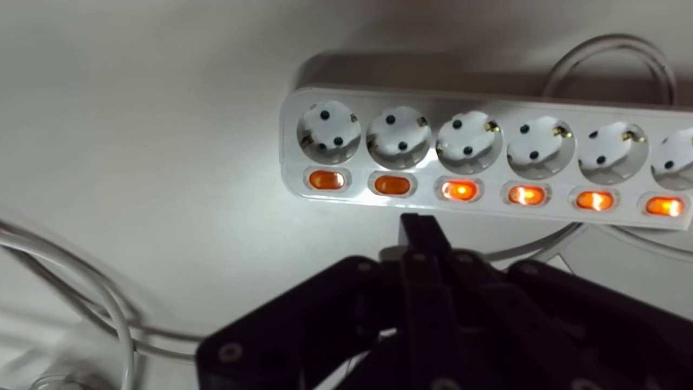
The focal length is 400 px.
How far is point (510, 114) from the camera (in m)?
0.238
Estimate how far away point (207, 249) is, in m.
0.319
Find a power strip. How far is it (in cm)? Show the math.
Pixel: (492, 184)
Opposite edges: (482, 214), (491, 100)
Size in the image = √((491 − 482)² + (214 − 100)²) = 114 px
Physical size ≈ 7.1 cm
Distance = focal length × physical size ÷ size in the image = 400 × 7.1 ÷ 114 = 24.9 cm
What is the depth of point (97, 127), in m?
0.282
